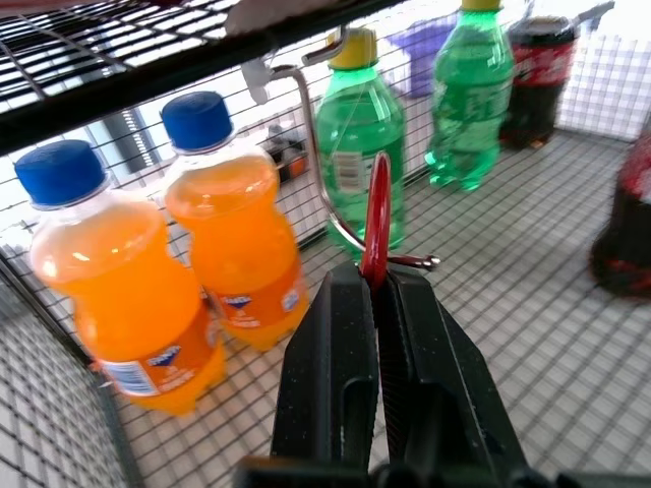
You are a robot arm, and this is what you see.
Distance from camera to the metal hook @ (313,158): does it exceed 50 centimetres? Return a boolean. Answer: false
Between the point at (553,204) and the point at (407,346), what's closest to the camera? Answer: point at (407,346)
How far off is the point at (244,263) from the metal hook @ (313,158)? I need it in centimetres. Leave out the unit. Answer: 9.8
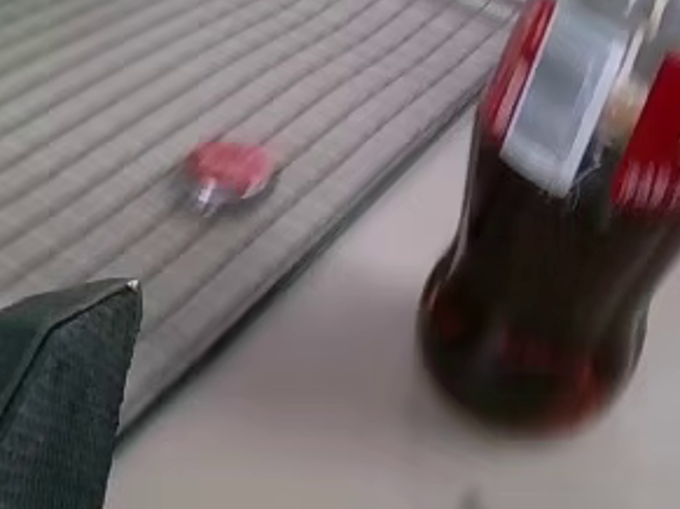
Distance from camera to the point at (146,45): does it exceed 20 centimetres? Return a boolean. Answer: true
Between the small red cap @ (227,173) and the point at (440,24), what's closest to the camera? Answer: small red cap @ (227,173)
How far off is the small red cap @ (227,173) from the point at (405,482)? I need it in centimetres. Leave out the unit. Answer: 11.1
